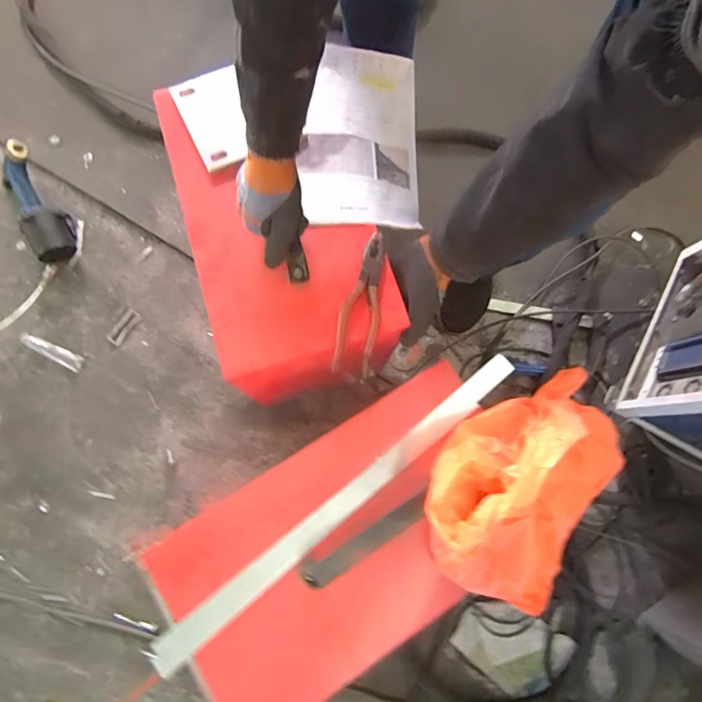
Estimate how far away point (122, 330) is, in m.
0.902
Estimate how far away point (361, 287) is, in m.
0.532
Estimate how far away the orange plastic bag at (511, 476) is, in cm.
45.5
